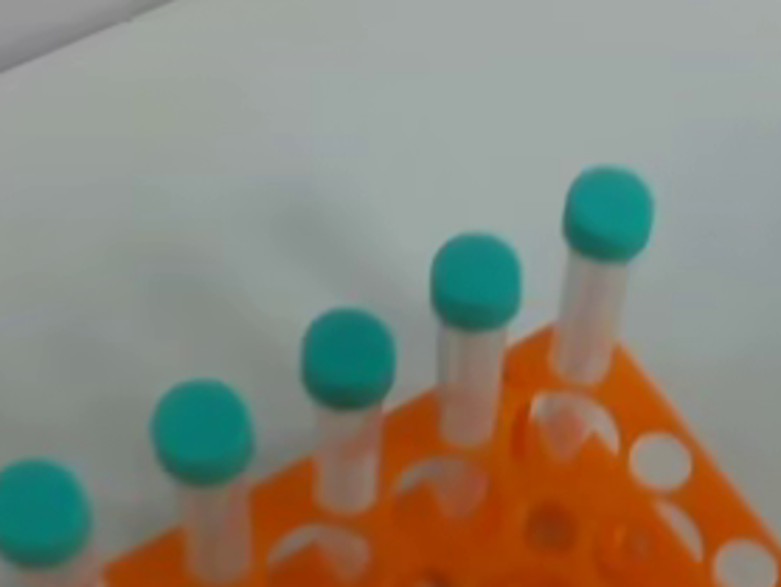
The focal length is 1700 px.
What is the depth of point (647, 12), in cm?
57.2
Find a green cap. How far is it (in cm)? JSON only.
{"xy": [352, 355], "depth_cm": 36.7}
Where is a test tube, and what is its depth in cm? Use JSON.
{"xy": [32, 504], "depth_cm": 33.8}
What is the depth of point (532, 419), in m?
0.452
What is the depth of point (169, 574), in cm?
40.9
